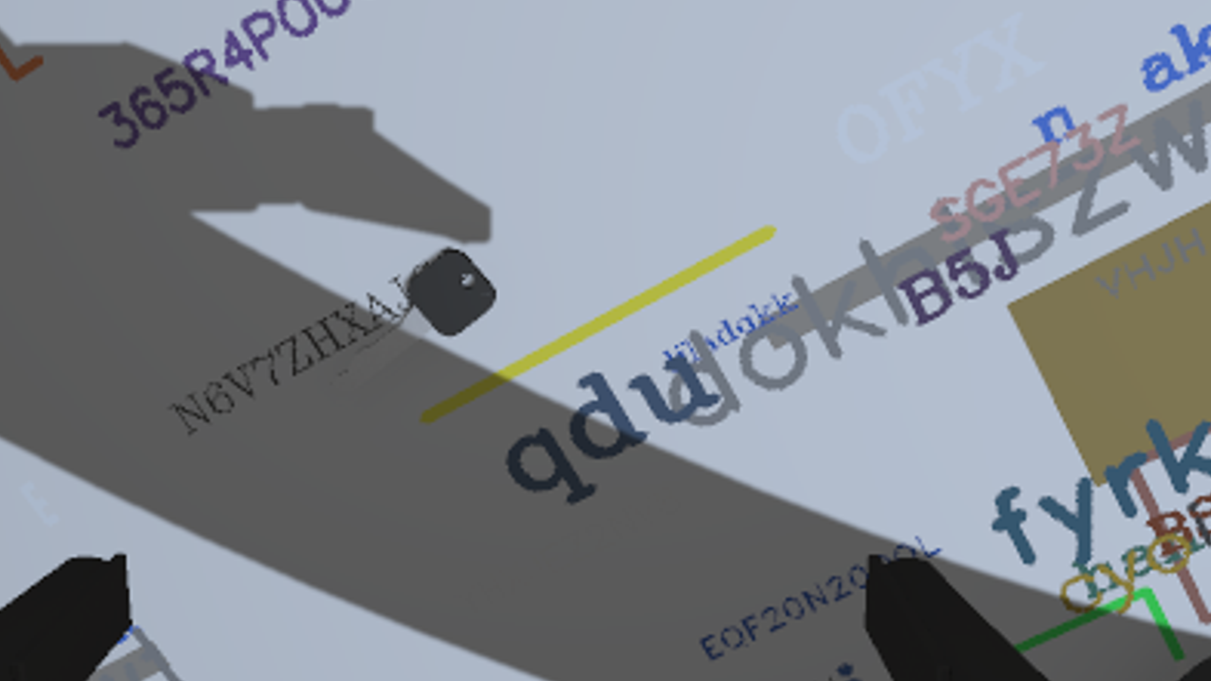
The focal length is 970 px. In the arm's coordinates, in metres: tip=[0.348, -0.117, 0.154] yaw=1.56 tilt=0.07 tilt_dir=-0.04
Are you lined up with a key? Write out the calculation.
Key: at (429, 309)
Spot straight below the gripper: (535, 285)
Gap right in the picture: about -0.028 m
Gap up in the picture: about -0.006 m
Picture right, in the arm's axes = (cos(yaw), sin(yaw)) = (cos(1.56), sin(1.56)) = (0.011, 1.000)
Picture up, in the arm's axes = (-sin(yaw), cos(yaw)) = (-1.000, 0.011)
Move = gap right * picture right + gap up * picture up = -0.028 * (0.011, 1.000) + (-0.006) * (-1.000, 0.011) = (0.006, -0.028) m
Target = tip + move = (0.348, -0.117) + (0.006, -0.028) = (0.354, -0.145) m
Distance to move = sqrt(0.006^2 + (-0.028)^2) = 0.029 m
Lined up (within 0.02 m)? 0.029 >= 0.02, so no
